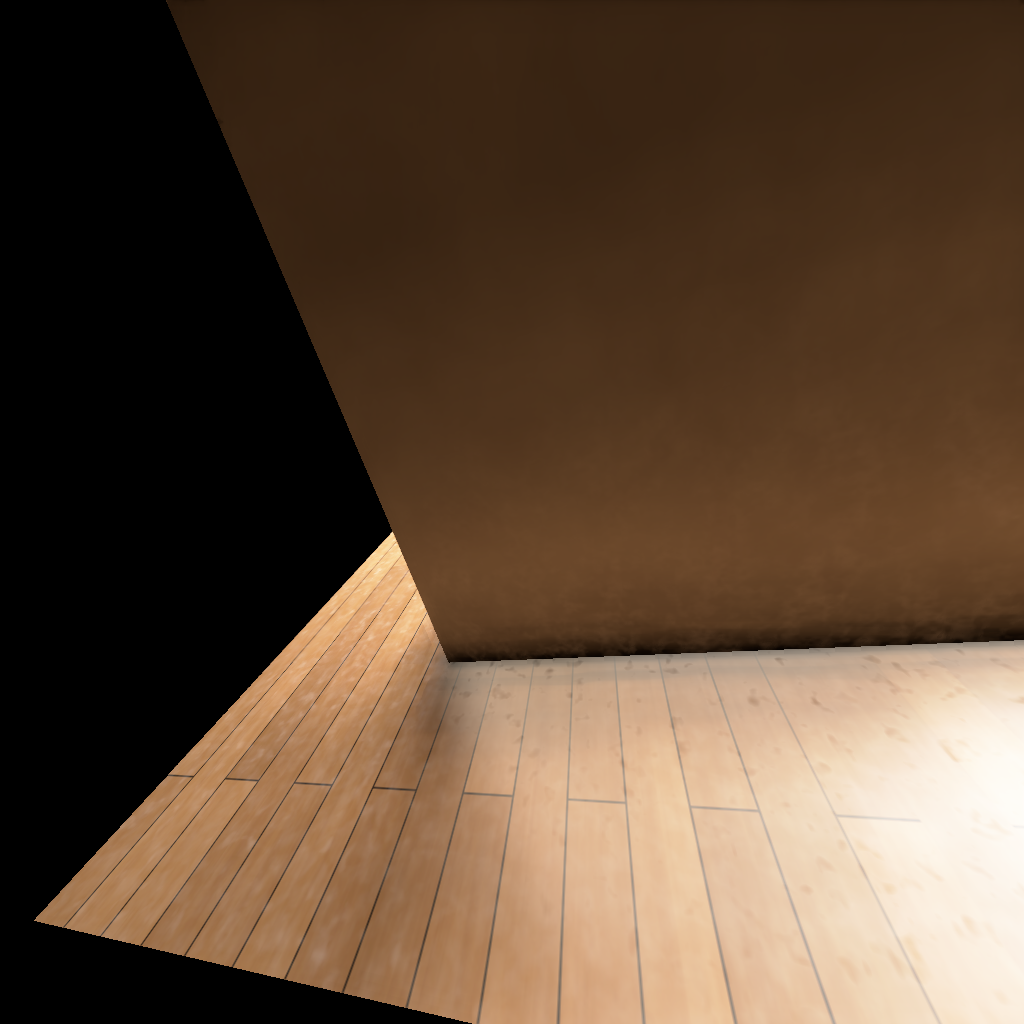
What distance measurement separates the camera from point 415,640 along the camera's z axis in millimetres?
1605

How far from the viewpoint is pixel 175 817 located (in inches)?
44.83

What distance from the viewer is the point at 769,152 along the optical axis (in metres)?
0.68

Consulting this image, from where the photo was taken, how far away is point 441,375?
3.139ft

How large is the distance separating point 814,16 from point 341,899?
190.4 cm

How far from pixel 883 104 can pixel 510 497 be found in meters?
1.00

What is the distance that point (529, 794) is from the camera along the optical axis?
0.96 metres

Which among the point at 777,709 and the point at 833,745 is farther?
the point at 777,709

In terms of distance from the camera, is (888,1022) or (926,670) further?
(926,670)

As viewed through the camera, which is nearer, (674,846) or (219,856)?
(674,846)

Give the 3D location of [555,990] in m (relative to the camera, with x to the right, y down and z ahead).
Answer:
(0.077, 0.844, 0.662)

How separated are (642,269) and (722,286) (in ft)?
0.55

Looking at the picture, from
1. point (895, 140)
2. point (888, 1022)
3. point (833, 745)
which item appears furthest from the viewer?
point (833, 745)

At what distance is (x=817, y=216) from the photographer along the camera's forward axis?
702 millimetres

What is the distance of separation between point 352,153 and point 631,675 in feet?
4.96

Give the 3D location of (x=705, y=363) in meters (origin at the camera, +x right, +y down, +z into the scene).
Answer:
(0.434, -0.333, 0.842)

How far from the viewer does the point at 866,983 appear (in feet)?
1.94

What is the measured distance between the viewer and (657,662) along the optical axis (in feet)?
3.98

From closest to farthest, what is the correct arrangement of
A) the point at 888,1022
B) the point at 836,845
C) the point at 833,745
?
the point at 888,1022 < the point at 836,845 < the point at 833,745

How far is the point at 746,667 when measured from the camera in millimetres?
1122

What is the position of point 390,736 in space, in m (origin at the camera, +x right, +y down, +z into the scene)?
(-0.391, 0.723, 1.209)

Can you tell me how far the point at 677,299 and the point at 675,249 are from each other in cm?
9.1

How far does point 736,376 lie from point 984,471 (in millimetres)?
593
